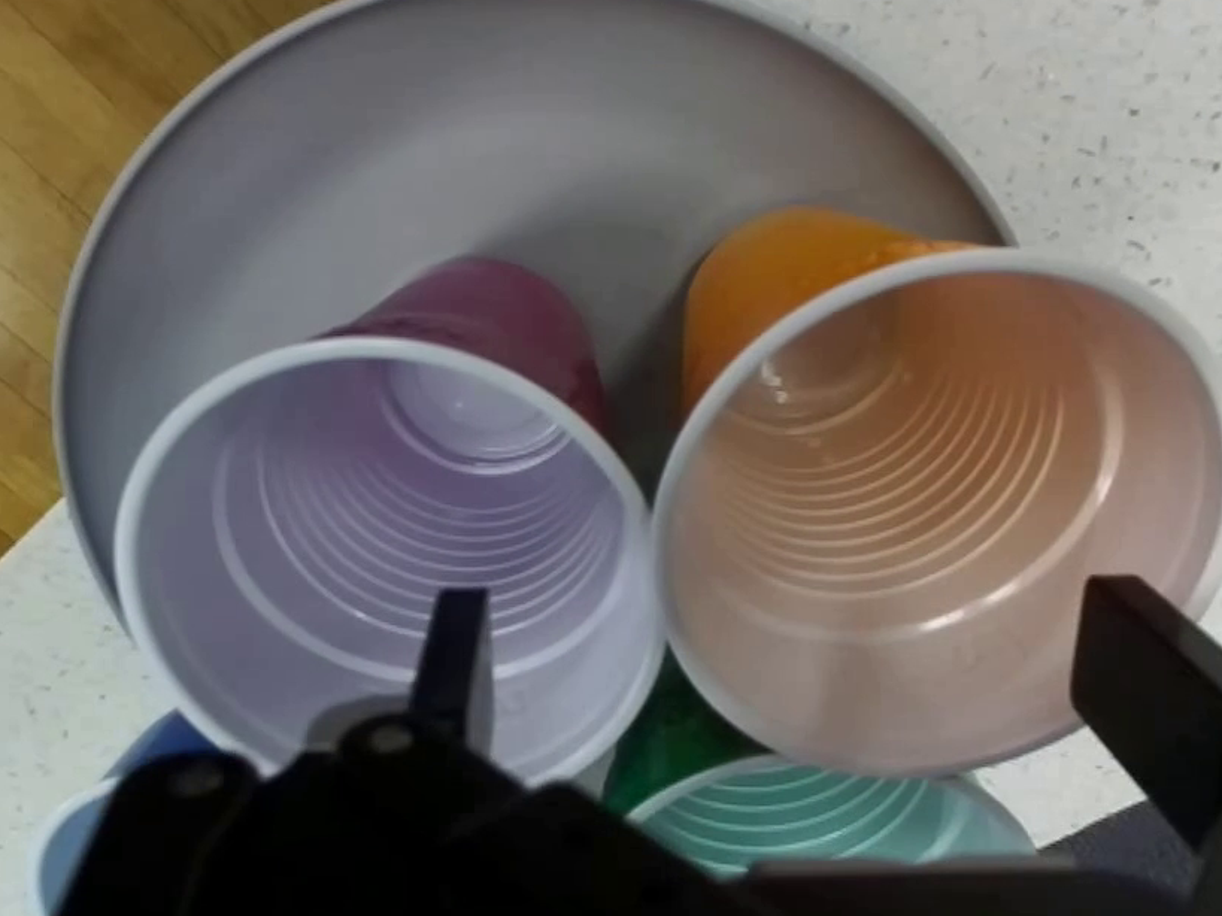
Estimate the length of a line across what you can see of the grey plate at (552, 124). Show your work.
Physical size ≈ 21.8 cm
Opposite edges: (62, 329), (947, 147)
Size in the image = √((947 - 62)² + (329 - 147)²) = 904 px
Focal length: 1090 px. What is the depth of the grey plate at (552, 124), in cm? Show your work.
Depth = focal length × physical size / size in the image = 1090 × 21.8 / 904 = 26.3 cm
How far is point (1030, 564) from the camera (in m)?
0.207
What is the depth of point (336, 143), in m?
0.260
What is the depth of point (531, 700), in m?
0.214
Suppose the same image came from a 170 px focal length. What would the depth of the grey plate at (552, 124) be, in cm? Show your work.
Depth = focal length × physical size / size in the image = 170 × 21.8 / 904 = 4.1 cm
